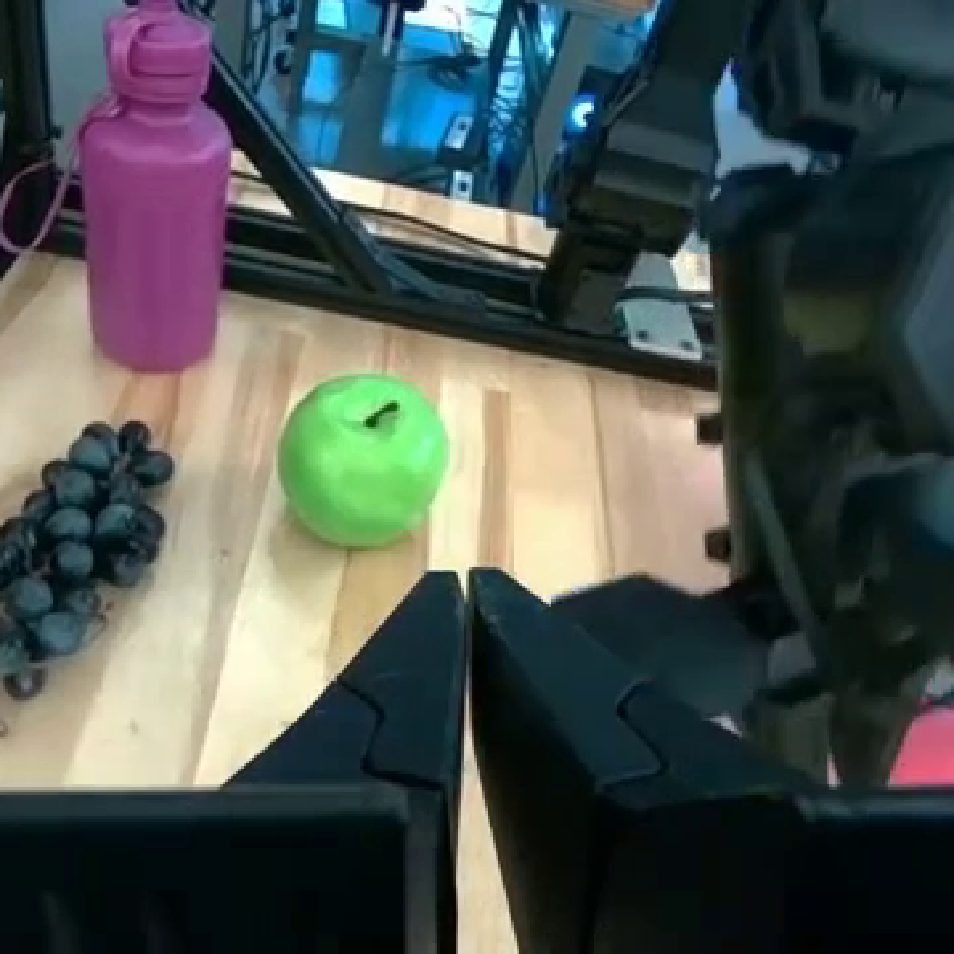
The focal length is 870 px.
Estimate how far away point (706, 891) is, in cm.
4.5
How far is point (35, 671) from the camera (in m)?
0.334
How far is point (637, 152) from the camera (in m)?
0.465
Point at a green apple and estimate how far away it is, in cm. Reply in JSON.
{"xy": [364, 441], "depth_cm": 38.8}
